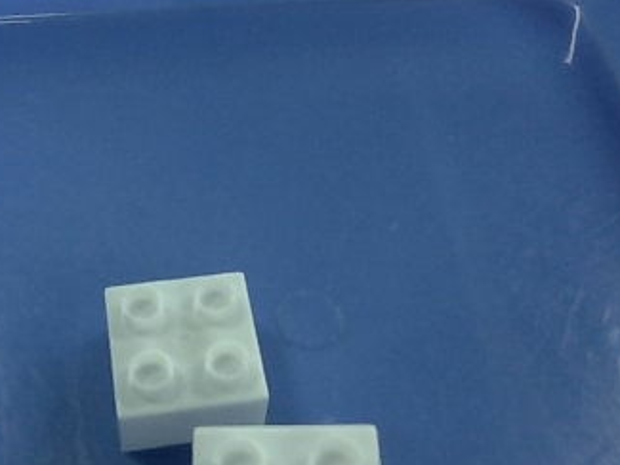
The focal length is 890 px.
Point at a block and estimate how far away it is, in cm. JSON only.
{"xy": [182, 336], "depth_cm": 19.3}
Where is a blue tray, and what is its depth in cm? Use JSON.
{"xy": [504, 157], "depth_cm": 25.1}
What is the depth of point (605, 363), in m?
0.21
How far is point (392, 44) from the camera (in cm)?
27.6
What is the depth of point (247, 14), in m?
0.28
